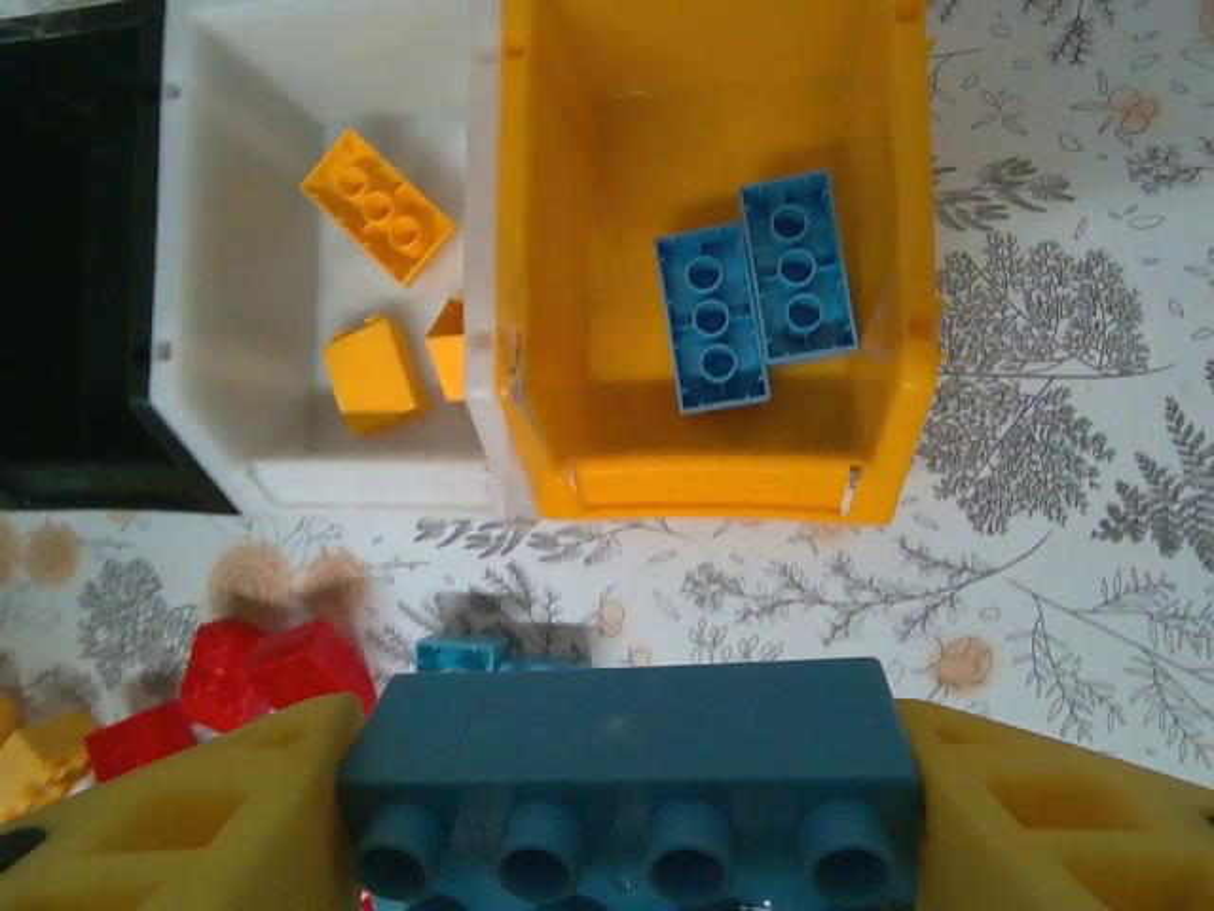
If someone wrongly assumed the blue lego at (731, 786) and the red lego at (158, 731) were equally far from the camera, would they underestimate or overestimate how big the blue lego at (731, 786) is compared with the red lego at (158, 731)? overestimate
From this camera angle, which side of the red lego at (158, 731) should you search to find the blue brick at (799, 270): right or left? right
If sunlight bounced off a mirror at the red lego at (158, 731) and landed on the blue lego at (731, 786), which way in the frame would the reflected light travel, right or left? right
